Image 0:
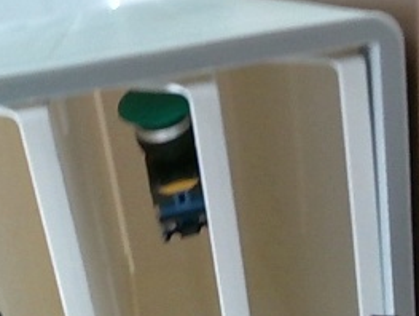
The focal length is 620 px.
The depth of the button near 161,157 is 302 mm.
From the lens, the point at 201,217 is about 319 mm away.
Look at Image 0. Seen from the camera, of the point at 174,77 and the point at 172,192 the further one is the point at 172,192.
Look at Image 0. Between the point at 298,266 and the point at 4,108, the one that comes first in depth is the point at 4,108.
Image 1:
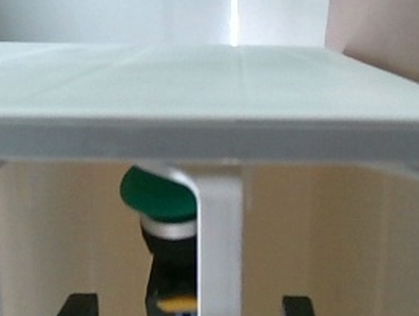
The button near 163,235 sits 213 mm from the camera.
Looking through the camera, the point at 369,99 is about 191 mm away.
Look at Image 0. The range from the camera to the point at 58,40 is 328 mm.
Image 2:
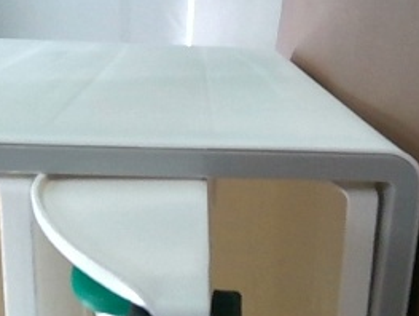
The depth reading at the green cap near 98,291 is 189 mm.
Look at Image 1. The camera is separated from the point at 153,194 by 204 mm.
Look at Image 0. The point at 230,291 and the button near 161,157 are 72 mm apart.
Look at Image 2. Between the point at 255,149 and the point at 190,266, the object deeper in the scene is the point at 255,149.
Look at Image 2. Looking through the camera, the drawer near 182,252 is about 185 mm away.
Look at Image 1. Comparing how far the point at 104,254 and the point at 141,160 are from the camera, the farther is the point at 104,254.
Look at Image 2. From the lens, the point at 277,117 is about 280 mm away.
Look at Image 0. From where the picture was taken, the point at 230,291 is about 275 mm away.
